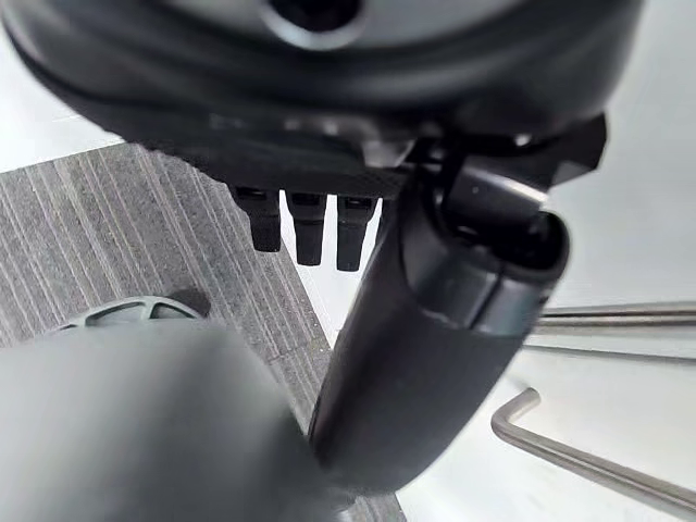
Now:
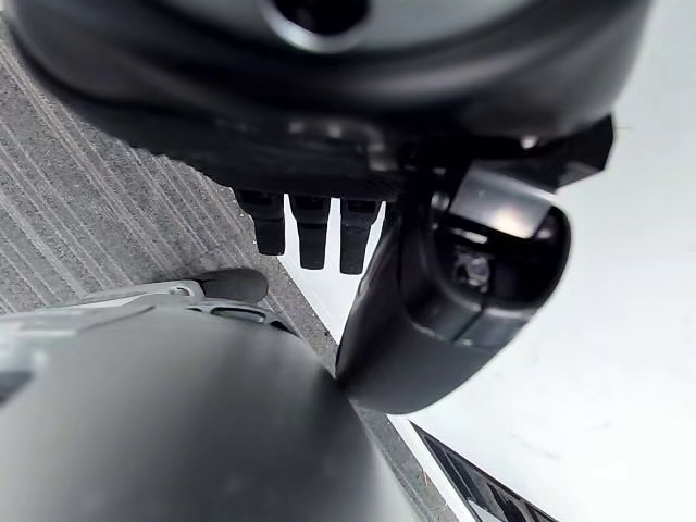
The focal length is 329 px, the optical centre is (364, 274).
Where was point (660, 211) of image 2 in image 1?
out of view
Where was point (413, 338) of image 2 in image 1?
on the gripper
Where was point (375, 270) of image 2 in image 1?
on the gripper
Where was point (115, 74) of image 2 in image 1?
on the gripper
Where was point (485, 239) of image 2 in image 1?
moved
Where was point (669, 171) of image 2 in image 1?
out of view
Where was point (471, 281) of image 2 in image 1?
moved
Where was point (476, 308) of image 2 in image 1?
moved
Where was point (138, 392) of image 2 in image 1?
out of view
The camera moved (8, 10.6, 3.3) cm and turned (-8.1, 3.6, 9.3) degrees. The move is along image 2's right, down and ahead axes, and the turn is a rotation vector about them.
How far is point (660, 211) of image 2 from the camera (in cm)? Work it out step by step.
Match in image 1: out of view, so can't triangulate
Depth ≈ 12.2 cm
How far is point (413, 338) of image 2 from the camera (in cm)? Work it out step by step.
Match in image 1: it moves with the camera, so can't triangulate
Depth ≈ 6.6 cm
